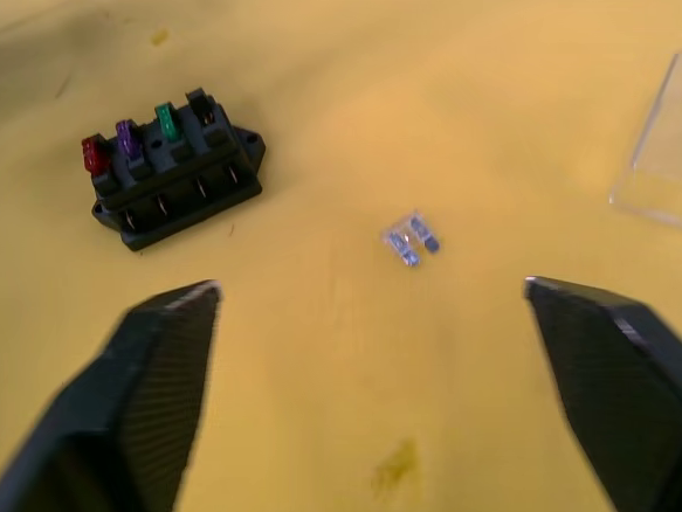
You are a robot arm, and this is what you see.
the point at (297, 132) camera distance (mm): 210
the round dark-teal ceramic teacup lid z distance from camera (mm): not in view
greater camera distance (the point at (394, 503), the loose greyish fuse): loose greyish fuse
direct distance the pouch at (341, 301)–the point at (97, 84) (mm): not in frame
